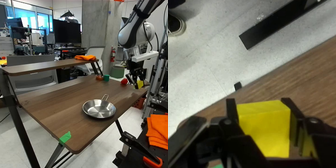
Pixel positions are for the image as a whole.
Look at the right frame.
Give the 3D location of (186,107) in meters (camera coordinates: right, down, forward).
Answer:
(-0.308, 0.111, 0.935)

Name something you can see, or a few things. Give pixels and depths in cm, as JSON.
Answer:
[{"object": "small bright-yellow chunky block", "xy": [265, 132], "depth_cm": 14.3}]

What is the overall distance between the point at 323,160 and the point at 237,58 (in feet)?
2.764

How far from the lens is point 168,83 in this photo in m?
0.946

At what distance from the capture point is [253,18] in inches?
35.90

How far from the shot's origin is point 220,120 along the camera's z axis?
0.419 feet

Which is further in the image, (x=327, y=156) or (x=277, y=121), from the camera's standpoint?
(x=277, y=121)

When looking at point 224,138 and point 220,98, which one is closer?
point 224,138

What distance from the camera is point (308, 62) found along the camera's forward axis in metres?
0.199

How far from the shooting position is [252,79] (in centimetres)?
90.6

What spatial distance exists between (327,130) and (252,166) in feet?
0.202

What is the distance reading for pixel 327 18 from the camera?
0.889 meters

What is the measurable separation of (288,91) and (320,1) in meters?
0.775

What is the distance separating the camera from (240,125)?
0.456ft

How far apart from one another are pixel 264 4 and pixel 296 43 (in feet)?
0.713

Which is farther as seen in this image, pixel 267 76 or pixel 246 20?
pixel 246 20

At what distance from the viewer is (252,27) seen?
884mm

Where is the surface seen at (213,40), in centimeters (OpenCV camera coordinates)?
(-17.7, -19.7, 92.7)
